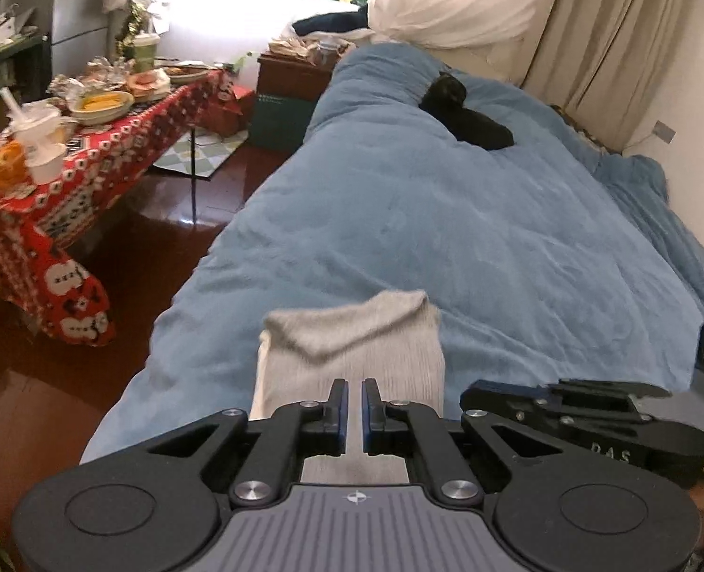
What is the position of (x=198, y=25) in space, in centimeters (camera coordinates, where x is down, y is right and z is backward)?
(-188.5, -110.1, -182.1)

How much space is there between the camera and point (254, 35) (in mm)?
1844

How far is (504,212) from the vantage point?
0.707m

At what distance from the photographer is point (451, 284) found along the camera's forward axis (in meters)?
0.475

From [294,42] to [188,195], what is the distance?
1.091m

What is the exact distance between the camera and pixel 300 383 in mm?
237

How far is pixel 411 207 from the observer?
0.585 m

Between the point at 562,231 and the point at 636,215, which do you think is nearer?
the point at 562,231

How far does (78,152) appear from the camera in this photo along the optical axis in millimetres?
631

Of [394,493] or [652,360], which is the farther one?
[652,360]

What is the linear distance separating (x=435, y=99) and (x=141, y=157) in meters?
1.022

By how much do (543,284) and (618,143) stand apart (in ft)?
6.912

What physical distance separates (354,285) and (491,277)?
0.238 m

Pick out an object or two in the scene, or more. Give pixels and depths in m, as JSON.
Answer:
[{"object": "grey knit", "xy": [359, 350], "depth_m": 0.264}, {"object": "bed", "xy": [476, 240], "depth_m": 0.578}]

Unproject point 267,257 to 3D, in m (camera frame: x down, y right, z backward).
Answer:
(-0.040, -0.116, -0.472)

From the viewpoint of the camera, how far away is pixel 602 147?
1706 millimetres

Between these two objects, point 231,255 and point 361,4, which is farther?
point 361,4

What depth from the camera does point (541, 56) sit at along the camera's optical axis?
4.833 ft
